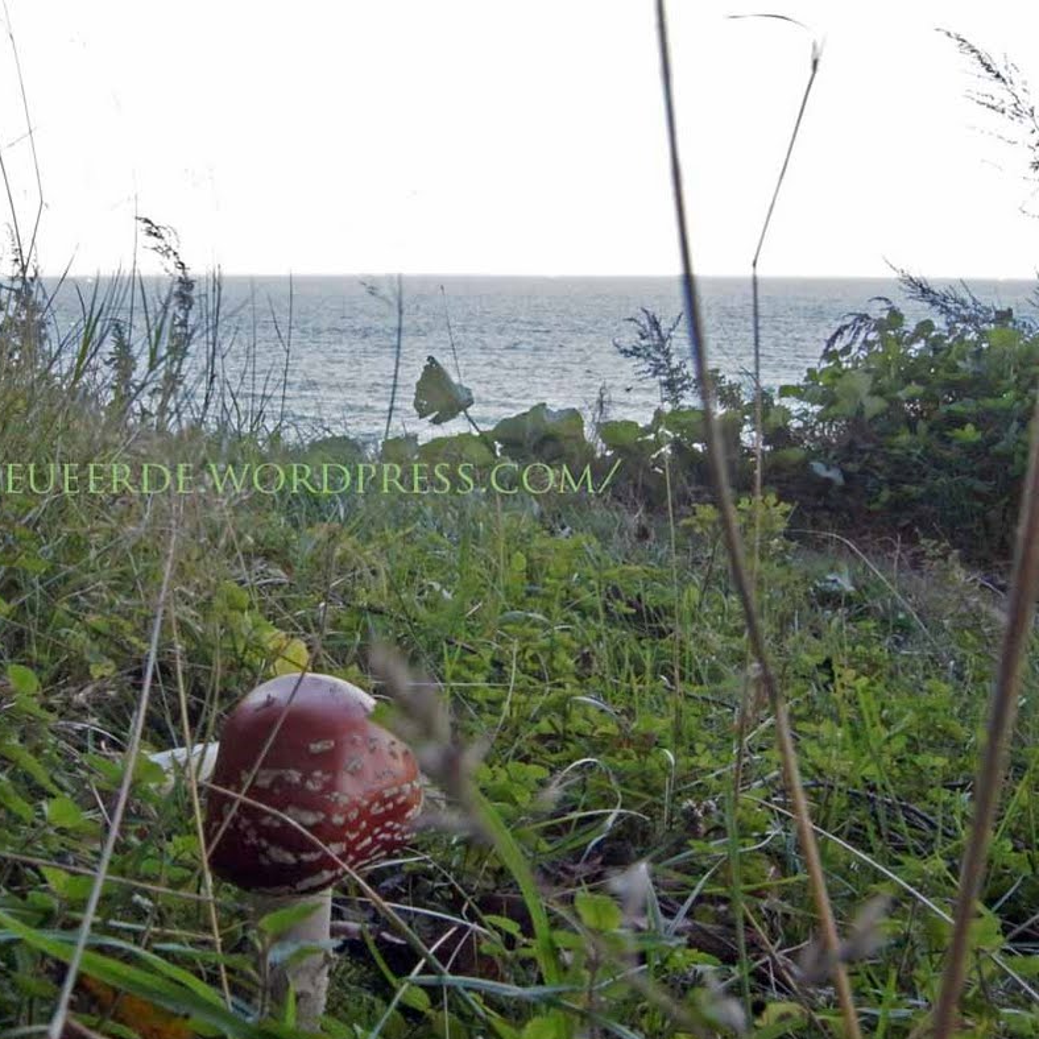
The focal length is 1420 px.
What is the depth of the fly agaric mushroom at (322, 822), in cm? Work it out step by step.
Edge pixels: (393, 733), (270, 986)
Physical span ≈ 10.0 cm
Span in the image = sqrt((393 - 270)^2 + (986 - 733)^2) = 281 px
Depth = focal length * physical span / span in the image = 1420 * 10.0 / 281 = 50.5 cm
